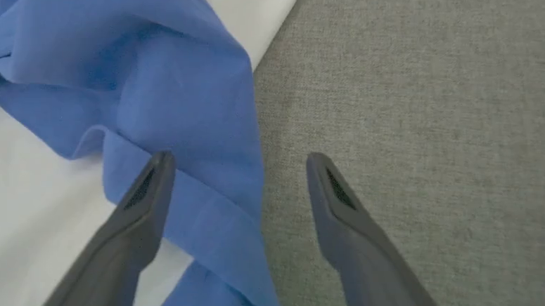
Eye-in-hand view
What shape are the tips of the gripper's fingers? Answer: They are narrow and rounded at the ends.
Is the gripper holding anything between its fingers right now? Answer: No, nothing is gripped.
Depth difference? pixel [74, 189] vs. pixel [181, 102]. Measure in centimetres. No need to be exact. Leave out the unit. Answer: 2
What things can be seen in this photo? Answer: There is a blue cloth, a white surface or fabric, a grey woven-looking surface and two dark gripper fingers.
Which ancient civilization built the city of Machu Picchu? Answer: The Inca built Machu Picchu in the 15th century.
